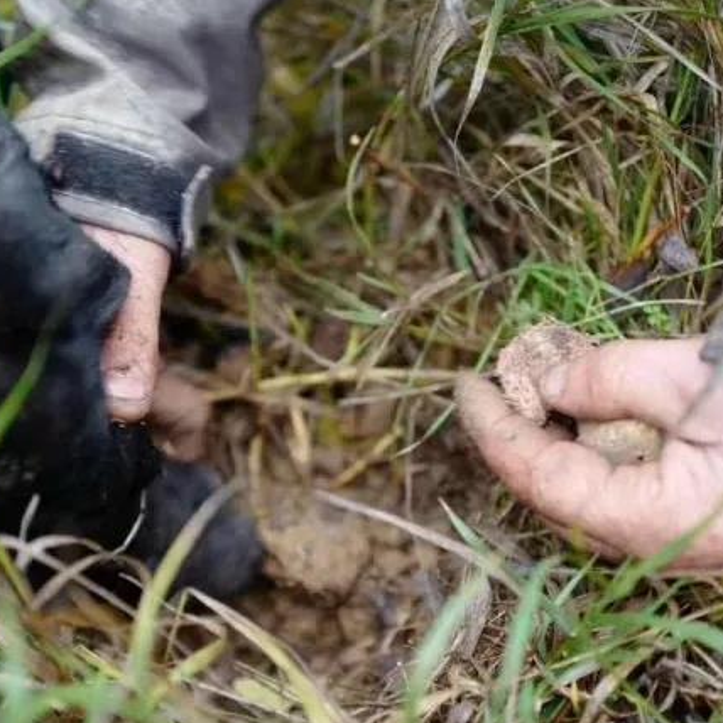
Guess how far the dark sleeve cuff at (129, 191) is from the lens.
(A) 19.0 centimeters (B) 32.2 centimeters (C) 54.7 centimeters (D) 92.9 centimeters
(D) 92.9 centimeters

